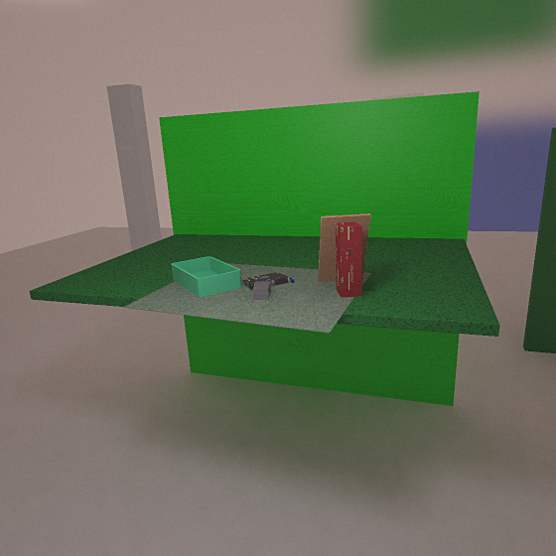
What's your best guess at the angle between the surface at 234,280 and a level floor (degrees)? 90
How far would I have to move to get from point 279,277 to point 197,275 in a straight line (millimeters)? 270
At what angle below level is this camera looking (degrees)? 17
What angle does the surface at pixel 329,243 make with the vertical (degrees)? 23
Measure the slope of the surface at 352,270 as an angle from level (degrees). 90
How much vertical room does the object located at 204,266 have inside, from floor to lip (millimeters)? 43
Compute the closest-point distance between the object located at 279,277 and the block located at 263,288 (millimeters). 16
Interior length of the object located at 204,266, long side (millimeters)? 201
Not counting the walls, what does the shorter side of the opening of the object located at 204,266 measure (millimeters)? 118
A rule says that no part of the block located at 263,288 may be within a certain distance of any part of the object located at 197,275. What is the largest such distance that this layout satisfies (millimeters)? 62
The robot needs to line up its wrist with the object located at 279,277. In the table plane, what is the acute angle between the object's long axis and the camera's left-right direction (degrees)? 27
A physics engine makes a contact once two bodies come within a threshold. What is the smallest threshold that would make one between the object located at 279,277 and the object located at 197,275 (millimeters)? 8
